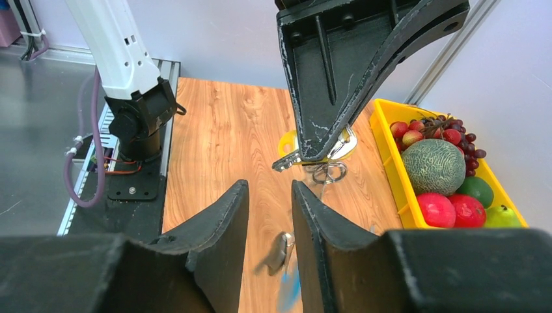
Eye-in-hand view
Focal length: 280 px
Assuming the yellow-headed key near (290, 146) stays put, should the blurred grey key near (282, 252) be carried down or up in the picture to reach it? up
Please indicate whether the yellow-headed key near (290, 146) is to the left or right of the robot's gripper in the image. right
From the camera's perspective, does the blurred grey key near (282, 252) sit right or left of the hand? right
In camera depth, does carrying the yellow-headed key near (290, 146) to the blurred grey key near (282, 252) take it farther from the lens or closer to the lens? farther
